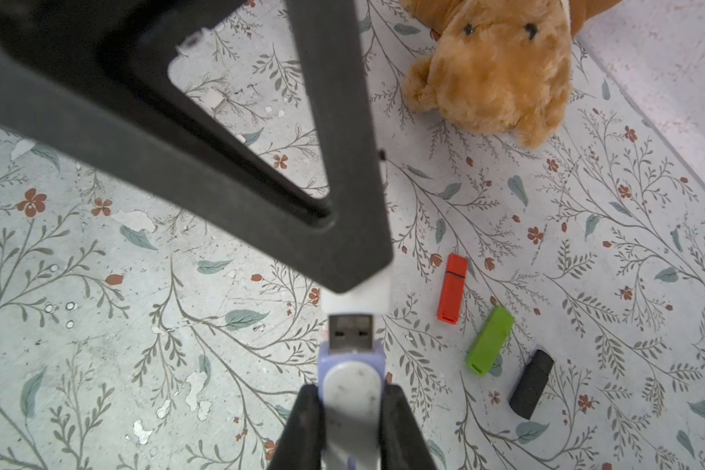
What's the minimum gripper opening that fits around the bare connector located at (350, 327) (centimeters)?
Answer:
1.2cm
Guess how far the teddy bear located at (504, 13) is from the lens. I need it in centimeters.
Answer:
24.8cm
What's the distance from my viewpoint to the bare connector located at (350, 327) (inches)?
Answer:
3.4in
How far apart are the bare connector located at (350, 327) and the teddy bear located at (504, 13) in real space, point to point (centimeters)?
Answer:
26.9cm
